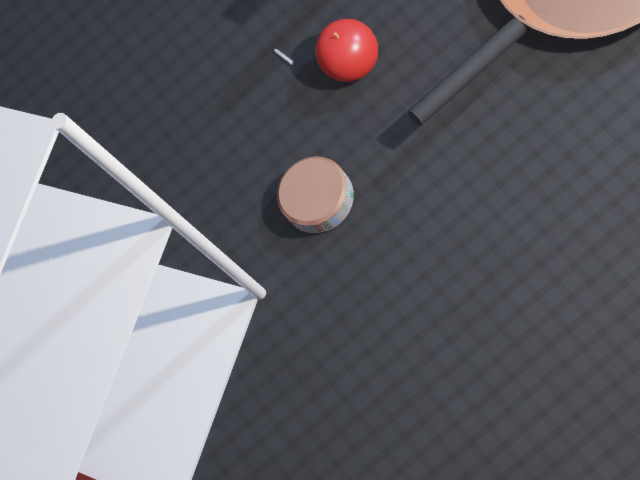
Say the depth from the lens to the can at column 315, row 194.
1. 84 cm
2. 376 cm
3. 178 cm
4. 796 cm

3

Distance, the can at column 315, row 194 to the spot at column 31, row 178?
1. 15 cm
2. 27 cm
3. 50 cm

3

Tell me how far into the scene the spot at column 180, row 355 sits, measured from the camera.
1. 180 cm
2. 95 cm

1

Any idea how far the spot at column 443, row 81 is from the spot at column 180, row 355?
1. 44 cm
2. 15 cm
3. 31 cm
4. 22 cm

1

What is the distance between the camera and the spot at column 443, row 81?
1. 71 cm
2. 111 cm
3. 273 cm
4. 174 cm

4

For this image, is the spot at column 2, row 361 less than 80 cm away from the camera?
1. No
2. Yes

1

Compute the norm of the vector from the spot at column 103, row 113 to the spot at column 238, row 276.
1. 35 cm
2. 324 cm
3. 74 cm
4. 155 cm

1

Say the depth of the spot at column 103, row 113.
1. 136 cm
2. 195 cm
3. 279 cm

2

